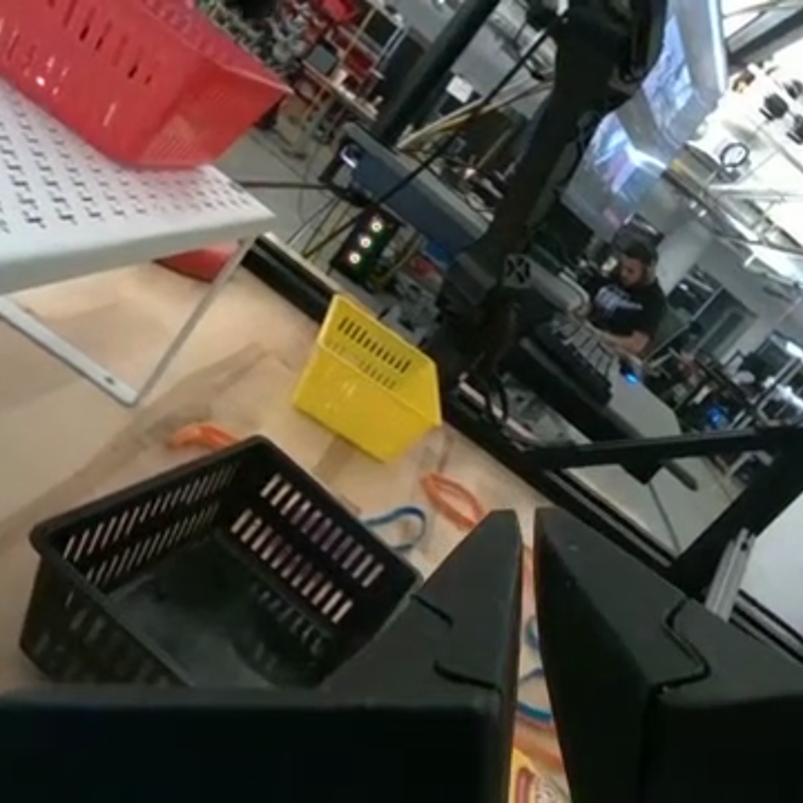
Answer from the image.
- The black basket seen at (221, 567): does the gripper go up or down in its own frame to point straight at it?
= down
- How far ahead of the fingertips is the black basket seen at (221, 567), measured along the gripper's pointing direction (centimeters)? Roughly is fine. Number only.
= 21
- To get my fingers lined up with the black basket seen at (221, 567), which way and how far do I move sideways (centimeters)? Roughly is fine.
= left: 13
